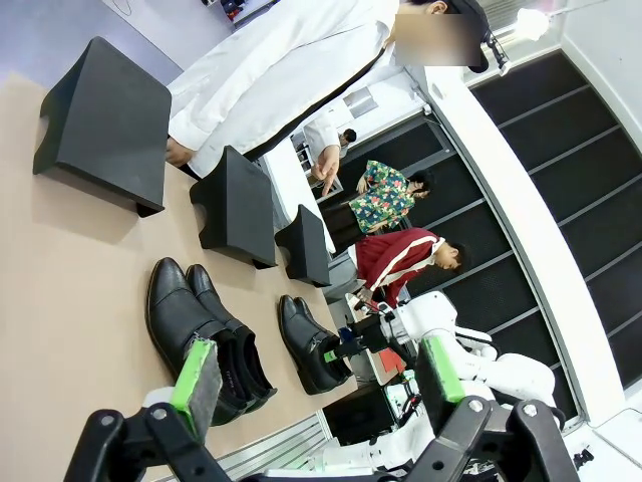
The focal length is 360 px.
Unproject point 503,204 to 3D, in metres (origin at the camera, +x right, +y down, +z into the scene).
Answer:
(2.372, -0.547, 4.308)

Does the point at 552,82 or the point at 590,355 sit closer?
the point at 590,355

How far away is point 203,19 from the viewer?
3.092 metres

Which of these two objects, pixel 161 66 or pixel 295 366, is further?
pixel 161 66

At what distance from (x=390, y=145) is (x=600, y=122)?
10.627 ft

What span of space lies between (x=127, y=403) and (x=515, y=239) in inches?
185.56

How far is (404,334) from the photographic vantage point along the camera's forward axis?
2.765 ft

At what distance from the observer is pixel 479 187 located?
467.1 centimetres

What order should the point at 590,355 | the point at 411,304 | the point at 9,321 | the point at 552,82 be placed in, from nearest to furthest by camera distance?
the point at 9,321 → the point at 411,304 → the point at 590,355 → the point at 552,82

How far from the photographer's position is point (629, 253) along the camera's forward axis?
3.393m

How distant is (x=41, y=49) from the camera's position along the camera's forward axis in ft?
3.759

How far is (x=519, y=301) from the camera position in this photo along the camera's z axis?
4182 mm

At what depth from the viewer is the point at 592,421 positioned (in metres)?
3.101

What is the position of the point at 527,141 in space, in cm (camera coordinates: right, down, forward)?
(280.0, -142.8, 424.6)

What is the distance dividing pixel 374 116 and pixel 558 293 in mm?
3551

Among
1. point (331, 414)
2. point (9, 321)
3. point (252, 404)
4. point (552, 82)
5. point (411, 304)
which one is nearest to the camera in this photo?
point (9, 321)

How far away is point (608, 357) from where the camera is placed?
10.625ft

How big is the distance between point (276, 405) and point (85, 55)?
73.3cm

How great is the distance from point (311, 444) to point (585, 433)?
401.7cm

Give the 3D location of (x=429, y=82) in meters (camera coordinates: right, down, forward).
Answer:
(1.531, -2.291, 4.596)

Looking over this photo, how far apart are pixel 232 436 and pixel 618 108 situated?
5642 millimetres

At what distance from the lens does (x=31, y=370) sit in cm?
28.2

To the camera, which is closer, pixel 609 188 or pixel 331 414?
pixel 331 414
